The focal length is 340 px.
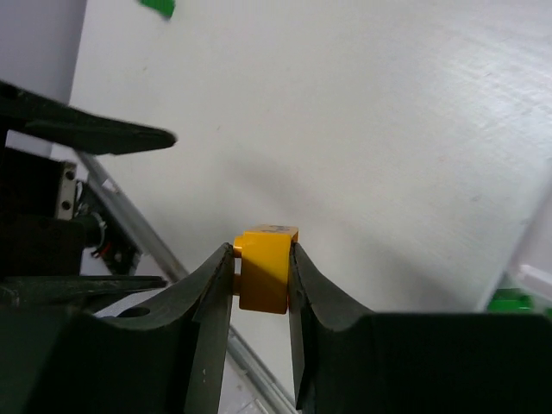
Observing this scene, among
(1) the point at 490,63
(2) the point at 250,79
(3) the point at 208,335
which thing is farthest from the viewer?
(2) the point at 250,79

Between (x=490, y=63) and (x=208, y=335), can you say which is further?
(x=490, y=63)

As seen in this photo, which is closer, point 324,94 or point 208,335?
point 208,335

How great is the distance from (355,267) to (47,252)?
24.6 cm

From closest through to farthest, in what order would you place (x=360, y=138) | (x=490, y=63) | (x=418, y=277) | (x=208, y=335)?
(x=208, y=335)
(x=490, y=63)
(x=418, y=277)
(x=360, y=138)

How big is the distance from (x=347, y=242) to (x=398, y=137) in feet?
0.351

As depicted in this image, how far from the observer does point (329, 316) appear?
7.1cm

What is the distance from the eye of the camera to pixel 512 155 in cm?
23.9

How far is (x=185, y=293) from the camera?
0.088 meters

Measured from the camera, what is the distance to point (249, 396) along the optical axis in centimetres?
41.7

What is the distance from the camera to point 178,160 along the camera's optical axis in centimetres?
48.2

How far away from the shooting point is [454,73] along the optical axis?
258 mm

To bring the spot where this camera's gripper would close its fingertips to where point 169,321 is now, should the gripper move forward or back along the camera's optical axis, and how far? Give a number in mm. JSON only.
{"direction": "back", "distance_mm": 85}

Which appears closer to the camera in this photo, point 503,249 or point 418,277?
point 503,249

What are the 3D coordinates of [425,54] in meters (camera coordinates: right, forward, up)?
(0.120, 0.270, 0.127)

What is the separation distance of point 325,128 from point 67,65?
65.5cm

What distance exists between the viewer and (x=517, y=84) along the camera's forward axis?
234 mm

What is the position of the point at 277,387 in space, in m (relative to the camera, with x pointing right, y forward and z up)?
(0.001, 0.395, -0.206)

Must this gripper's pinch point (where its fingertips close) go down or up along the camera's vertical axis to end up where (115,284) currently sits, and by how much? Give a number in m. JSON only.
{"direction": "down", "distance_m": 0.019}

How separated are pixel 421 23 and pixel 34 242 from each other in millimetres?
318

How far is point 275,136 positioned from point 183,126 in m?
0.168

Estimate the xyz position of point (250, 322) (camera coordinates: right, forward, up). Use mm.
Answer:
(-32, 414, -135)

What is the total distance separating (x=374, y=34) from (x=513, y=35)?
0.105 meters

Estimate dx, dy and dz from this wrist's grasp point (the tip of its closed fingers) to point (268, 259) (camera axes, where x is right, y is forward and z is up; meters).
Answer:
(0.003, -0.017, -0.002)

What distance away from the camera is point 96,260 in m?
0.658

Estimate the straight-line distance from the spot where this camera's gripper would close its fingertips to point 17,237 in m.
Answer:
0.142

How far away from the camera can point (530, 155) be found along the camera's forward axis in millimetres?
233
